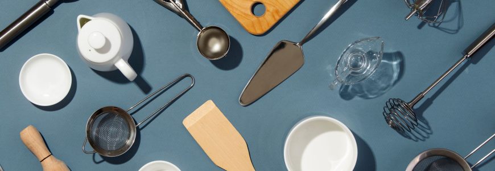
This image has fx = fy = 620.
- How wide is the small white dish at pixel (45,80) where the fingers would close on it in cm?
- 8.3 centimeters, roughly.
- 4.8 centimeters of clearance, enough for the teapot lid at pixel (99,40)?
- no
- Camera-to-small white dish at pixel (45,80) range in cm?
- Estimated at 97.9 centimeters.
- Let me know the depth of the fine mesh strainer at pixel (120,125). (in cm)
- The camera is 98.0 centimeters from the fine mesh strainer at pixel (120,125).
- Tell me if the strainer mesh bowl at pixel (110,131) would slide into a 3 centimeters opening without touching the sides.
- no
